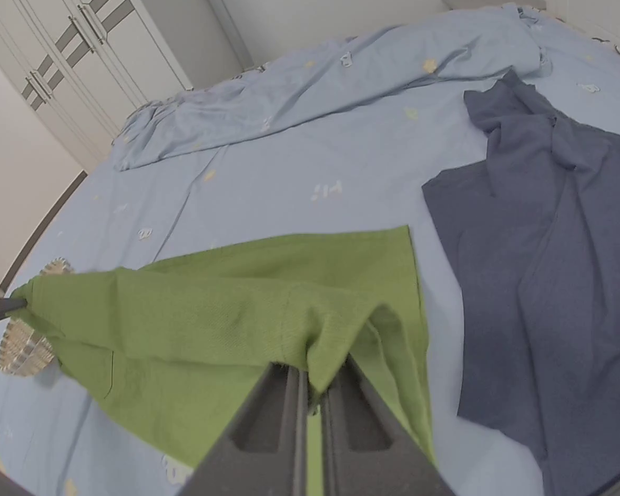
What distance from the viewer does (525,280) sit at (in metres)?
0.225

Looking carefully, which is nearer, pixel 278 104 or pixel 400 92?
pixel 400 92

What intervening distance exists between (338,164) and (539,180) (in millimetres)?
296

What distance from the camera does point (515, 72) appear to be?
0.376m

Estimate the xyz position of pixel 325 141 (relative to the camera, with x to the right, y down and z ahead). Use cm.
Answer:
(3.0, -20.0, 48.7)

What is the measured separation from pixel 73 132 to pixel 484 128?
2.394m

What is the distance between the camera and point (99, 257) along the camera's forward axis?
1.815ft

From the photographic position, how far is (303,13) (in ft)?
3.673

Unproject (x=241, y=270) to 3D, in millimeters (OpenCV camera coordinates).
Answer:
(-87, 29, 344)

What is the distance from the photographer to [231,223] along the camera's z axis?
44.6 centimetres

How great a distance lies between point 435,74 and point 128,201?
836 mm

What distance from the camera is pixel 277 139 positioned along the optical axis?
1.817 feet

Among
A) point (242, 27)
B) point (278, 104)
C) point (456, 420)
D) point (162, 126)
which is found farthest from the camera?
point (242, 27)

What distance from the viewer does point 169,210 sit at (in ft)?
1.786

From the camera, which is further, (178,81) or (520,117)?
(178,81)

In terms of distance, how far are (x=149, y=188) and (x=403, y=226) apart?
0.659 meters

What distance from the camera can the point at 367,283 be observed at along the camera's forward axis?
286 millimetres

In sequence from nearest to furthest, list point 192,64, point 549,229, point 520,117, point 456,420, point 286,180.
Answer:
1. point 456,420
2. point 549,229
3. point 520,117
4. point 286,180
5. point 192,64

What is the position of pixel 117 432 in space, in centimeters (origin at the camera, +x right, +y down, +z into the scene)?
(-25.6, 25.9, 28.8)

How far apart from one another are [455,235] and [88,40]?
1753 millimetres

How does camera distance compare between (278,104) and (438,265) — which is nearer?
(438,265)

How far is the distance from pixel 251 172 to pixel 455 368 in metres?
0.462

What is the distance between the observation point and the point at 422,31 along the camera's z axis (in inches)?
19.01
